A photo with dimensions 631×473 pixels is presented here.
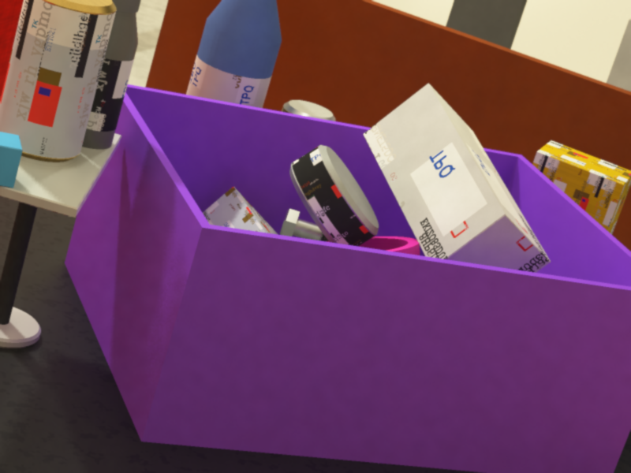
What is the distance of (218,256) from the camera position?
1.148 metres

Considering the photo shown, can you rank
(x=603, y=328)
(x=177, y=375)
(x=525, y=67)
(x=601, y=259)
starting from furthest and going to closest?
(x=525, y=67) > (x=601, y=259) > (x=603, y=328) > (x=177, y=375)

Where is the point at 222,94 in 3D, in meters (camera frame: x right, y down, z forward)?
(-0.089, -0.137, 1.605)

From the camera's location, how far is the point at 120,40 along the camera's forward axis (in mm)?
1251

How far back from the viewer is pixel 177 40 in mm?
2120

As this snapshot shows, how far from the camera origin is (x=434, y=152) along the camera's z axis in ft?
4.474

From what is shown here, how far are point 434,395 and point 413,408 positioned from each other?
0.061ft

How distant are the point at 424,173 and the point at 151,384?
0.310 meters

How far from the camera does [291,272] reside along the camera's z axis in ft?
3.846

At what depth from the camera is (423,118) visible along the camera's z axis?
1394 millimetres

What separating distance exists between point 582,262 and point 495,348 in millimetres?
194

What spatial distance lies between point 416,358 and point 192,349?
0.175 metres

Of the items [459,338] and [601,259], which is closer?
[459,338]

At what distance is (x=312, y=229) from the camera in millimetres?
1447

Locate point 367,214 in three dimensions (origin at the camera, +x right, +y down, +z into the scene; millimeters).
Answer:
(42, -17, 1320)

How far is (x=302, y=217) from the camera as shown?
4.906 ft

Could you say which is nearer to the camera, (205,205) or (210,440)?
(210,440)
